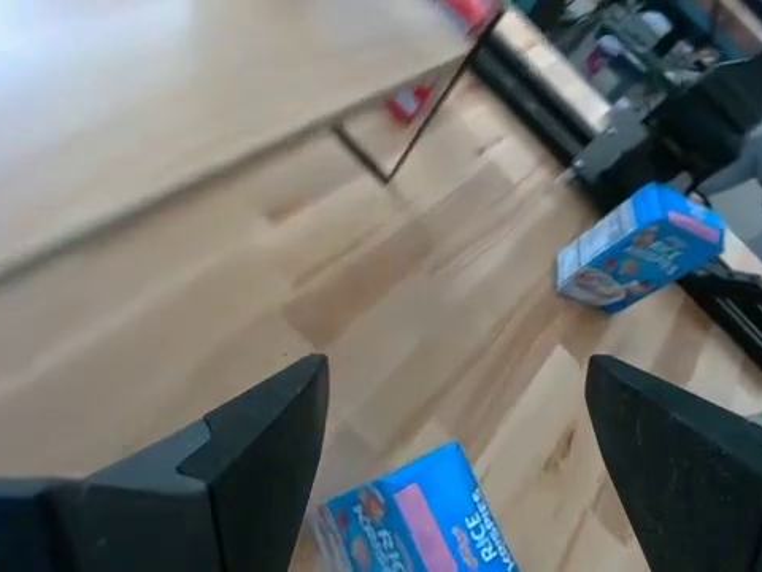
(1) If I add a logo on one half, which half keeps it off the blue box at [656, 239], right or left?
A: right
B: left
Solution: B
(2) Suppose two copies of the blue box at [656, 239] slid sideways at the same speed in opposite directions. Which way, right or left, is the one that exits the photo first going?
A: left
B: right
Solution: B
